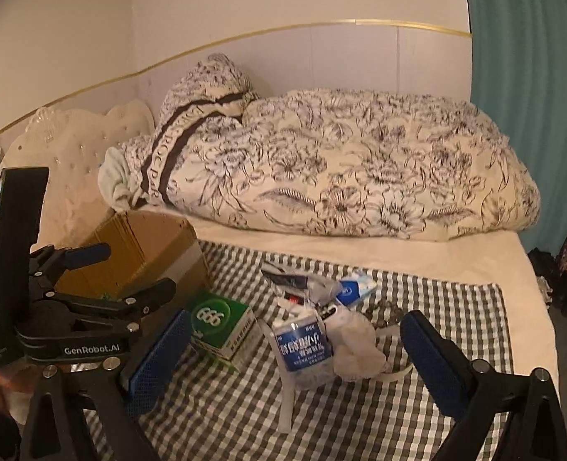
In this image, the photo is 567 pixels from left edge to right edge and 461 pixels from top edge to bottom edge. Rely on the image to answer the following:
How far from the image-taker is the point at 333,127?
644 mm

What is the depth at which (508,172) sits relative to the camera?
0.434 m

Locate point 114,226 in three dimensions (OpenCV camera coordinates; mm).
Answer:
(-361, -10, 460)

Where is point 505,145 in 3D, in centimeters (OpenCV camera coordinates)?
(58.9, -23.4, 46.6)

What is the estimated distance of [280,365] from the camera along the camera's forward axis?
1.053 ft

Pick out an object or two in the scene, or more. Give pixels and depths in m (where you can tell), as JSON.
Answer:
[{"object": "blue label", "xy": [304, 348], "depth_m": 0.277}, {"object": "cardboard box", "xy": [148, 248], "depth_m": 0.507}, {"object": "padded headboard", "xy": [69, 140]}]

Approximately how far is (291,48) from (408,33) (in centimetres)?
54.5

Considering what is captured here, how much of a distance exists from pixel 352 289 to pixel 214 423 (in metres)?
0.292

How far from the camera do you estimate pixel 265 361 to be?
0.336 m

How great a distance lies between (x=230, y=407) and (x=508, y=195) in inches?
26.98

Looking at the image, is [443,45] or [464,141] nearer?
[464,141]

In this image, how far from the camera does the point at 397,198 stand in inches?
18.77

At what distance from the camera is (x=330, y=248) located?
523 mm

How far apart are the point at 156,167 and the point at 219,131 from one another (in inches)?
7.79

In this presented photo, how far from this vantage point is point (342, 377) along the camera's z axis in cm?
25.4

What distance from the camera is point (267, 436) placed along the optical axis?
23.9 cm

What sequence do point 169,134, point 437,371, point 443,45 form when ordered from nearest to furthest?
1. point 437,371
2. point 169,134
3. point 443,45

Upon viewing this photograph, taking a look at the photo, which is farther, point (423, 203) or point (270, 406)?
point (423, 203)
